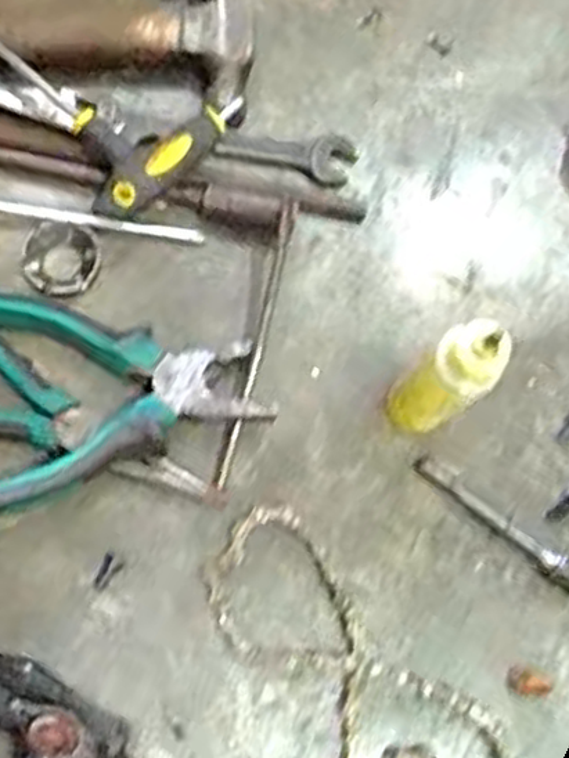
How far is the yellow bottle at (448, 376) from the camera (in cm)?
42.0
